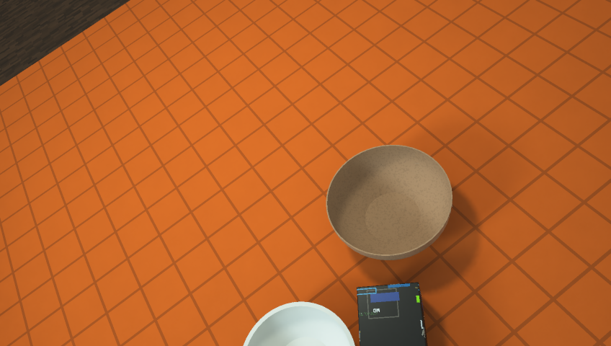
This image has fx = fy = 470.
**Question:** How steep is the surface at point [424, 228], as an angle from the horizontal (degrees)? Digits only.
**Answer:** 32

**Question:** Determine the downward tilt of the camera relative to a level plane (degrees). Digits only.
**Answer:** 55

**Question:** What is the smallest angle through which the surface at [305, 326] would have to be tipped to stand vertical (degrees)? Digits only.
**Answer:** 51

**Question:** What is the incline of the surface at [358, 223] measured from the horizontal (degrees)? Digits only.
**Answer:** 31

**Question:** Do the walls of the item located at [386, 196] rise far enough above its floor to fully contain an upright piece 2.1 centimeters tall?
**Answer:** yes

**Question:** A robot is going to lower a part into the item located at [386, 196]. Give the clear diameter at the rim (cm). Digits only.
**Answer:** 11.9

